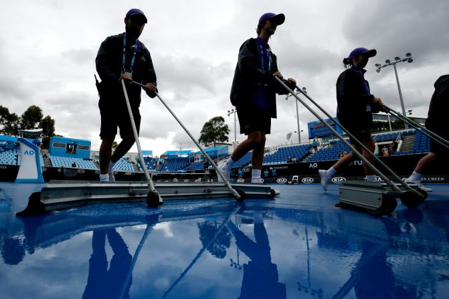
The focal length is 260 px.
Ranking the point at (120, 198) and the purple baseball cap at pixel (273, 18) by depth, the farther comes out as the purple baseball cap at pixel (273, 18).
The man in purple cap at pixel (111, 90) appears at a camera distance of 8.8 feet.
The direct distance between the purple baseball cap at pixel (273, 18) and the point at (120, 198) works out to 8.1 feet.
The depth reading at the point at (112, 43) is 8.8 feet.
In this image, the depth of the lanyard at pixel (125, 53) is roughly 8.9 feet.
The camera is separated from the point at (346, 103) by 9.8 feet.
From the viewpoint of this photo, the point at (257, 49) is 9.6 feet away.
